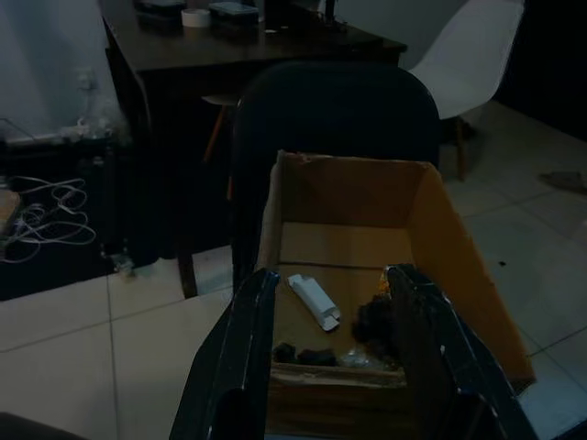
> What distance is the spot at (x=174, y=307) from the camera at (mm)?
Around 1085 millimetres
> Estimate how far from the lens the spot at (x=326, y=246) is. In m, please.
Around 0.765 metres
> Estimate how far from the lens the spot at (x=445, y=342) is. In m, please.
Around 0.075 metres
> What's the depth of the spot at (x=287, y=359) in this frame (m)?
Around 0.533 metres
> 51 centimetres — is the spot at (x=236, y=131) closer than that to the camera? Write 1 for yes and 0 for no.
0
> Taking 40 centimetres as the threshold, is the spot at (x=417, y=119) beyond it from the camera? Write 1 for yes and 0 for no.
1
